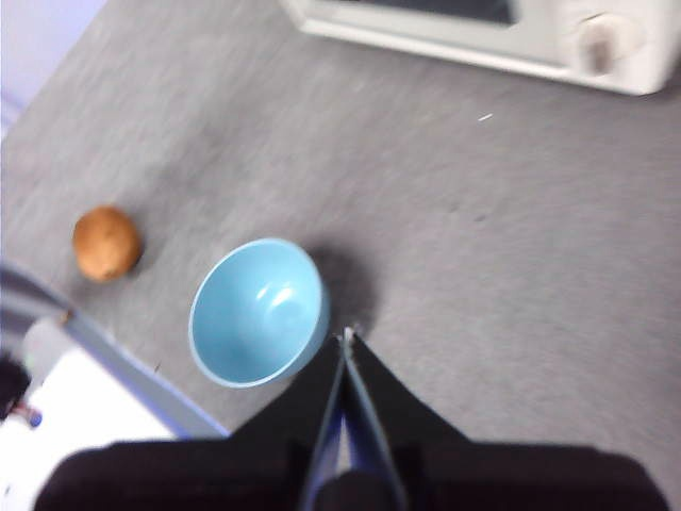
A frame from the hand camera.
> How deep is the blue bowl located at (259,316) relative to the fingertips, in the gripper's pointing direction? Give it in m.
0.269 meters
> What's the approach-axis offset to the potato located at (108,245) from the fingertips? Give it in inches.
13.5 inches
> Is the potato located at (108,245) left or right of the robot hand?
left
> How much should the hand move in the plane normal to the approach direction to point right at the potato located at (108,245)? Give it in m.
left by 0.243 meters; down by 0.096 meters
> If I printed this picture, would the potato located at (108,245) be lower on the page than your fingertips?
no
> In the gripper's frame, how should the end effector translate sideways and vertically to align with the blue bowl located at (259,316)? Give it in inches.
left by 3.2 inches; down by 5.4 inches
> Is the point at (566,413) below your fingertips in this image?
yes
